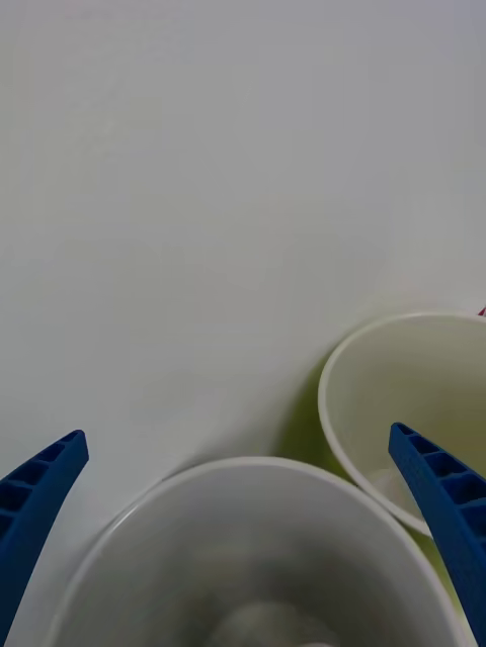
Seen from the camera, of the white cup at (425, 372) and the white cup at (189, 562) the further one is the white cup at (425, 372).
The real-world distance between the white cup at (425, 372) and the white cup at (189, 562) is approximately 266 mm.
